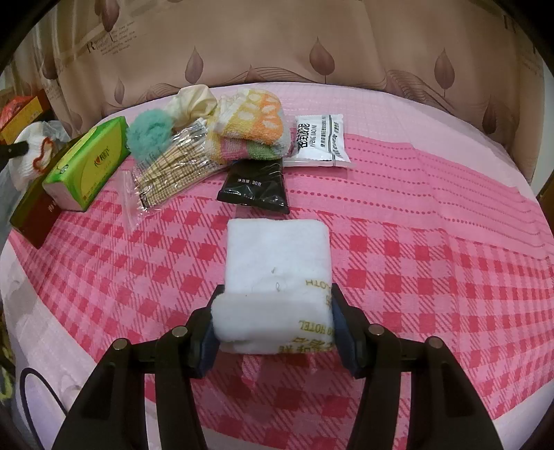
At what distance from the camera does the surface at (x=130, y=162) appear? Roughly is fine. Don't use digits.
Twenty-three centimetres.
Let me know the depth of the surface at (x=283, y=119). Roughly is fine. Don't use digits.
Seventeen centimetres.
Not the pixel distance, the real one: how far is the surface at (x=274, y=195) from the surface at (x=188, y=299)? Roughly is fine. Don't use digits.
Nine centimetres.
Depth reading at the surface at (x=188, y=299)? Roughly is fine. Don't use digits.
Twelve centimetres.
Is it the surface at (x=283, y=282) or the surface at (x=159, y=165) that's farther from the camera?
The surface at (x=159, y=165).
Estimate how far the surface at (x=248, y=259) lies from the surface at (x=159, y=165) in the physical scene. Roughly is fine. Don't use digits.
Fourteen centimetres.
Estimate the distance between the camera and the surface at (x=248, y=259). Roughly is fine. Don't use digits.
Eleven centimetres.
At what distance from the camera does the surface at (x=274, y=195) appear? Roughly is fine. Don't use digits.
Fifteen centimetres.
